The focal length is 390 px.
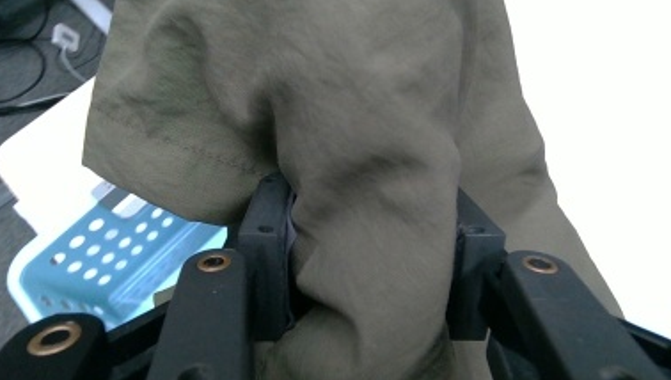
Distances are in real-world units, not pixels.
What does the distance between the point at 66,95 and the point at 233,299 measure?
1.40 metres

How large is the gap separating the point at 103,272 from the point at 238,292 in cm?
25.2

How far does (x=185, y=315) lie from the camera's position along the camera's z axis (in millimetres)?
59

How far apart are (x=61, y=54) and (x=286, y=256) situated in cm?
152.5

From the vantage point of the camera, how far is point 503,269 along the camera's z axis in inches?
2.99

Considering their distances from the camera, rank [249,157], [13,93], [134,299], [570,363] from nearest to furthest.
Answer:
[570,363] < [249,157] < [134,299] < [13,93]

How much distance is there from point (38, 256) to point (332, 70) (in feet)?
0.76

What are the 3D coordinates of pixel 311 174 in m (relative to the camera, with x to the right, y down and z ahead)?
(-0.005, -0.003, 0.083)

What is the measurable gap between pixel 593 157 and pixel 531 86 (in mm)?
81

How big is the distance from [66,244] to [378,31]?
0.24 m

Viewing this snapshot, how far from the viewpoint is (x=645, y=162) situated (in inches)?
12.27

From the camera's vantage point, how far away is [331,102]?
80 millimetres

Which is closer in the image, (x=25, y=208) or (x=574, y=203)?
(x=574, y=203)

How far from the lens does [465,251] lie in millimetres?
81

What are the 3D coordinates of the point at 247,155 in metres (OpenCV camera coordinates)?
(-0.024, -0.010, 0.106)

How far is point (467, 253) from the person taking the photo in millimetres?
81

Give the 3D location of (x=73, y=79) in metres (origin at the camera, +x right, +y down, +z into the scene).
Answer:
(-0.830, -0.352, 1.191)

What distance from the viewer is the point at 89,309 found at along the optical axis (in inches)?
9.97

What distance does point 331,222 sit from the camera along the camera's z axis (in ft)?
0.27

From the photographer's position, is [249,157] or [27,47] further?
[27,47]

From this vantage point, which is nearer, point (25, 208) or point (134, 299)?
point (134, 299)

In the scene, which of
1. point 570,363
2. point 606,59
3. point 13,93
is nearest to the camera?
point 570,363

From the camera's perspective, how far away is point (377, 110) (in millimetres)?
78
